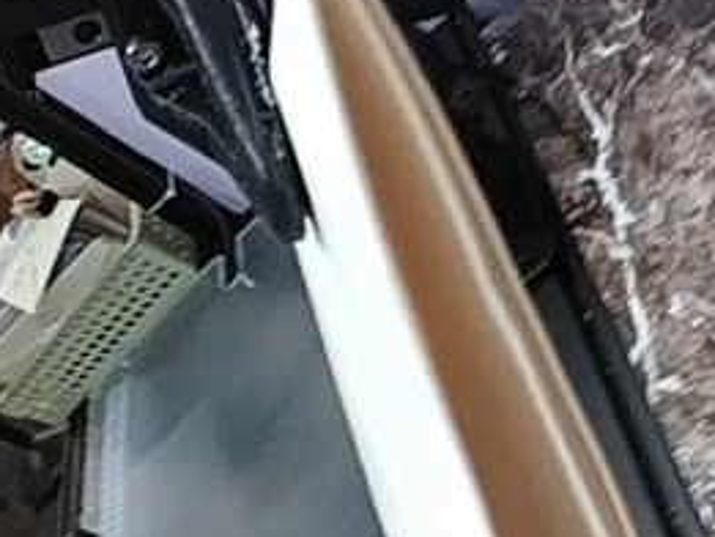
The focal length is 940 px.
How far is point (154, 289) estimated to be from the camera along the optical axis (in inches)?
33.76

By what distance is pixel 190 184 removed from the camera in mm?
825

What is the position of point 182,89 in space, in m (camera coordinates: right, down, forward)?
(-0.030, -0.030, 0.157)

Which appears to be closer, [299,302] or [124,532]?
[299,302]

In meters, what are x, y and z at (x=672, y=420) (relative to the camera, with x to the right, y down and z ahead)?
(0.142, 0.070, 0.407)

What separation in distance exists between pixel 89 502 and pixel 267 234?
30.0 centimetres

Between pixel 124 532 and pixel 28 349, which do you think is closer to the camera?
pixel 124 532

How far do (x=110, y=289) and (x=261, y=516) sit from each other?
314 mm

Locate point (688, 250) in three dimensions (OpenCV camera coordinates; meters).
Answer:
(0.164, -0.009, 0.447)

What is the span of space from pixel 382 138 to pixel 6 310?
35.54 inches

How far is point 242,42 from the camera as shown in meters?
0.119

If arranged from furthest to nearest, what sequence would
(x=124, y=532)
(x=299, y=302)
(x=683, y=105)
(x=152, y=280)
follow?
(x=152, y=280) > (x=124, y=532) > (x=299, y=302) > (x=683, y=105)

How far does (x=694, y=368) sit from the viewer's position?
41.1 centimetres

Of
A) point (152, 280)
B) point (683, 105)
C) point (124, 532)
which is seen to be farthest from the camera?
point (152, 280)

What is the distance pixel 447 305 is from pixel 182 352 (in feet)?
2.533

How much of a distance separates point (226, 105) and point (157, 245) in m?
0.728

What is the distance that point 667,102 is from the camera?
0.507 m

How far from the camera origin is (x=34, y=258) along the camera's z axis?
858mm

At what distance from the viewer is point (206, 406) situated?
2.430 ft

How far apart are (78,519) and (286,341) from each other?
30.3 cm

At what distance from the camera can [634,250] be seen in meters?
0.475

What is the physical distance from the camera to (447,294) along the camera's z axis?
0.215 feet
